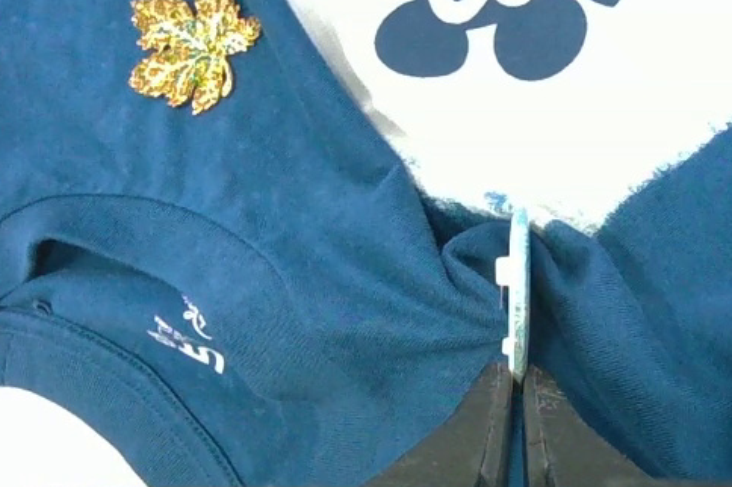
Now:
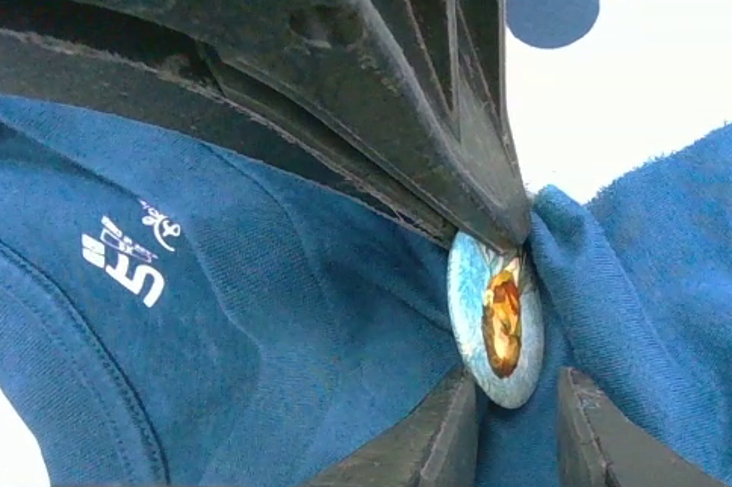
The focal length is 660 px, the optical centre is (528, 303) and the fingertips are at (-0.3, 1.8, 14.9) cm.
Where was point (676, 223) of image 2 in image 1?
[691, 237]
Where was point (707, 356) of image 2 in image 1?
[722, 368]
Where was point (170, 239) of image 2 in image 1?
[206, 330]
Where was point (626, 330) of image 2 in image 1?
[634, 350]
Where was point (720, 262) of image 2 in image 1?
out of view
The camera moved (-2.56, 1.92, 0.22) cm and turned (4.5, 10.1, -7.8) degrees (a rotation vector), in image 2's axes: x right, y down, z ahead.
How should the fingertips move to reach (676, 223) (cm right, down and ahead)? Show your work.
Same point in image 1: (691, 237)
Lens distortion: small
With the camera's turn undone = (691, 237) rotated by (-4.5, -10.1, 7.8) degrees = (575, 304)
Disparity in x = 575 - 676 = -101 px
Pixels from centre = 575 - 528 = 47 px
Depth = (focal length · move right - pixels from centre · move ahead) / disparity = (660 · (-2.56) - 47 · 0.22) / (-101) = (-1689.6 - 10.34) / (-101) = -1699.94 / (-101) = 16.8 cm
Right of the camera = (x - centre x) · depth / focal length = (676 - 528) · 16.8 / 660 = 3.8 cm
Down from the camera = (y - centre y) · depth / focal length = (223 - 303) · 16.8 / 660 = -2.0 cm
From the fingertips = (right, down, depth) - fingertips = (3.8, -2.0, 16.8) - (-0.3, 1.8, 14.9) = (4.1, -3.8, 1.9) cm
Between the fingers? no
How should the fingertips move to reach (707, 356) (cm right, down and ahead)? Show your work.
Same point in image 1: (722, 368)
Lens distortion: small
With the camera's turn undone = (722, 368) rotated by (-4.5, -10.1, 7.8) degrees = (589, 435)
Disparity in x = 589 - 707 = -118 px
Pixels from centre = 589 - 528 = 61 px
Depth = (focal length · move right - pixels from centre · move ahead) / disparity = (660 · (-2.56) - 61 · 0.22) / (-118) = (-1689.6 - 13.42) / (-118) = -1703.02 / (-118) = 14.4 cm
Right of the camera = (x - centre x) · depth / focal length = (707 - 528) · 14.4 / 660 = 3.9 cm
Down from the camera = (y - centre y) · depth / focal length = (356 - 303) · 14.4 / 660 = 1.2 cm
From the fingertips = (right, down, depth) - fingertips = (3.9, 1.2, 14.4) - (-0.3, 1.8, 14.9) = (4.2, -0.6, -0.5) cm
Between the fingers? maybe
